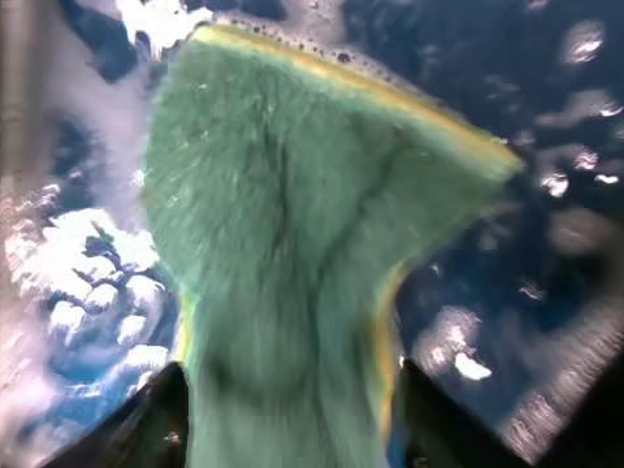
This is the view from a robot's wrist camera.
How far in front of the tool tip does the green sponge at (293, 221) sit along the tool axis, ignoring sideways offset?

2.2 cm.

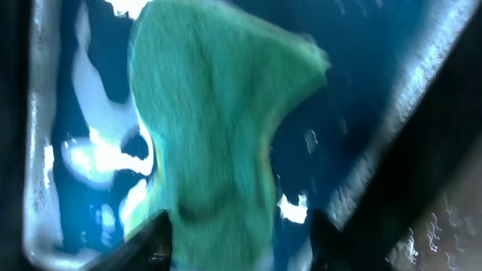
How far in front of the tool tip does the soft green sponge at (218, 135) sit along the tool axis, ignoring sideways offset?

2.8 cm.

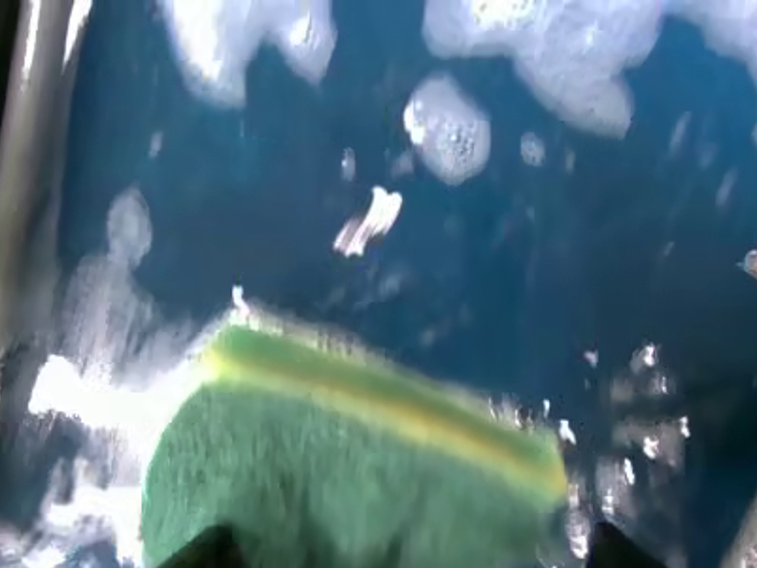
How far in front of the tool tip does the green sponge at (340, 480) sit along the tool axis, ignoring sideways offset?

0.9 cm.

